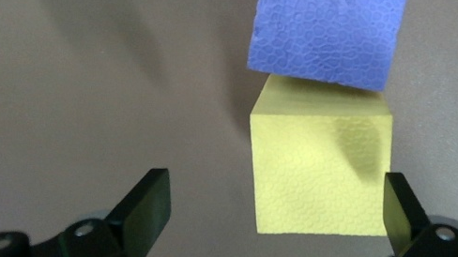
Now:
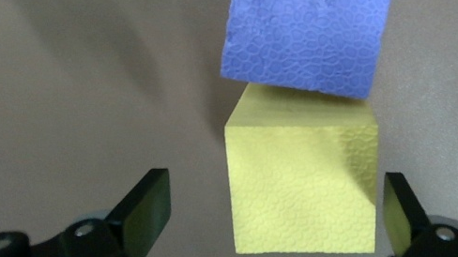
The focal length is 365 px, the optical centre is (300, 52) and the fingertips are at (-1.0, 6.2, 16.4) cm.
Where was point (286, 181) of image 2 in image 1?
[306, 166]
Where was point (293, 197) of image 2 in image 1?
[312, 181]
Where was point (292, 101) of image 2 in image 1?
[311, 93]
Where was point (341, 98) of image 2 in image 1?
[357, 91]
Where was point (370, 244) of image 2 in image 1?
[383, 226]
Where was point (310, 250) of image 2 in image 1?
[326, 232]
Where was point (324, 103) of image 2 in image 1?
[341, 95]
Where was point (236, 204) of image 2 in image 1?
[259, 187]
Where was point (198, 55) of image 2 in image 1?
[221, 49]
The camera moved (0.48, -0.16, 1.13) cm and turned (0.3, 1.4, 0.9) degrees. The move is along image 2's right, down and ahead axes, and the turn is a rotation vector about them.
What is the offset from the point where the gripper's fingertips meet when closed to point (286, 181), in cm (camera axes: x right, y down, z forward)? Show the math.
In image 1: (306, 166)
Lens distortion: small
With the camera's turn undone = (306, 166) rotated by (-0.3, -1.4, -0.9) degrees = (299, 168)
Parallax in x = 299 - 286 = 13 px
Pixels from centre = 299 - 300 = -1 px
Depth = (focal length * move right - pixels from centre * move ahead) / parallax = (365 * 0.48 - (-1) * 1.13) / 13 = (175.2 - (-1.13)) / 13 = 176.33 / 13 = 13.6 cm
Right of the camera = (x - centre x) * depth / focal length = (286 - 300) * 13.6 / 365 = -0.5 cm
Down from the camera = (y - centre y) * depth / focal length = (181 - 52) * 13.6 / 365 = 4.8 cm
Offset = (right, down, depth) - fingertips = (-0.5, 4.8, 13.6) - (-1.0, 6.2, 16.4) = (0.5, -1.4, -2.8) cm
Between the fingers? maybe
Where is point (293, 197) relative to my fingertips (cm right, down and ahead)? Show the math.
In image 1: (312, 181)
Lens distortion: small
With the camera's turn undone = (312, 181) rotated by (-0.3, -1.4, -0.9) degrees = (305, 183)
Parallax in y = 183 - 197 = -14 px
Pixels from centre = 183 - 52 = 131 px
Depth = (focal length * move down - pixels from centre * move ahead) / parallax = (365 * (-0.16) - 131 * 1.13) / (-14) = (-58.4 - 148.03) / (-14) = -206.43 / (-14) = 14.7 cm
Right of the camera = (x - centre x) * depth / focal length = (293 - 300) * 14.7 / 365 = -0.3 cm
Down from the camera = (y - centre y) * depth / focal length = (197 - 52) * 14.7 / 365 = 5.8 cm
Offset = (right, down, depth) - fingertips = (-0.3, 5.8, 14.7) - (-1.0, 6.2, 16.4) = (0.7, -0.4, -1.7) cm
Between the fingers? yes
